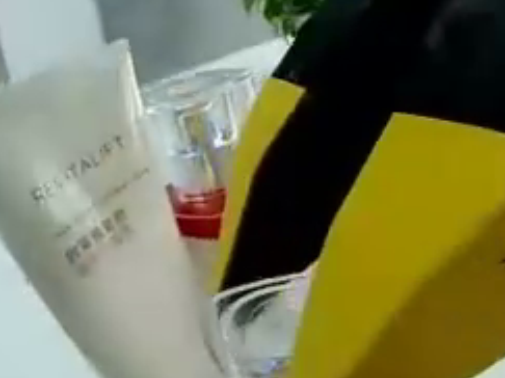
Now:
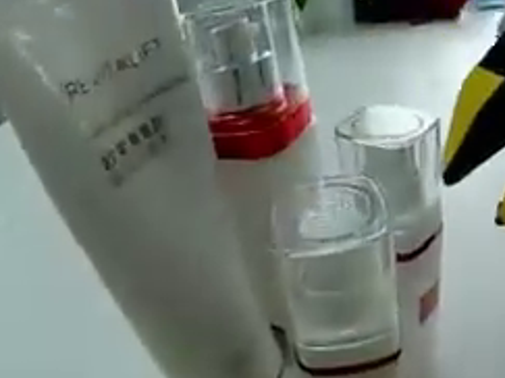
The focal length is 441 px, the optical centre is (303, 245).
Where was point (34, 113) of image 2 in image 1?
[8, 210]
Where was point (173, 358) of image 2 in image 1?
out of view
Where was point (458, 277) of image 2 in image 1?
hidden
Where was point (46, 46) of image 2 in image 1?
[16, 156]
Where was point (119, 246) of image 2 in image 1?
[86, 321]
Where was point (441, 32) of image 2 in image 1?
hidden
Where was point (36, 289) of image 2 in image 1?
[40, 322]
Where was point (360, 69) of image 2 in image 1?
hidden
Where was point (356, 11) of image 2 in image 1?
hidden
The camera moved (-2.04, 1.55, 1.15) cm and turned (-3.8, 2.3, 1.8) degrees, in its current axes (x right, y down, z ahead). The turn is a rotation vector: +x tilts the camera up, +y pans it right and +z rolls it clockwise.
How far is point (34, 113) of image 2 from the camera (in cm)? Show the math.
In image 1: (8, 210)
Lens distortion: too large to triangulate
Depth by eye ≈ 7.2 cm
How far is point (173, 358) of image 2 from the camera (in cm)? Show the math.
In image 1: out of view, so can't triangulate
Depth by eye ≈ 12.3 cm
